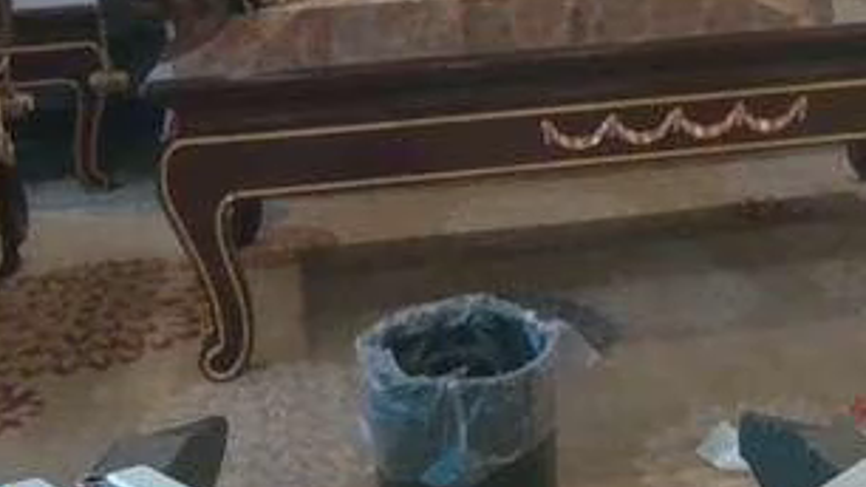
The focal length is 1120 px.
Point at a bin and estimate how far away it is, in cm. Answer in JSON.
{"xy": [462, 414], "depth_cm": 119.9}
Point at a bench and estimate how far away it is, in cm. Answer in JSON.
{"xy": [652, 97], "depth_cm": 183.2}
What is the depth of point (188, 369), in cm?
191.2
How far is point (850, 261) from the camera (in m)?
2.20
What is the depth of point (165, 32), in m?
2.90
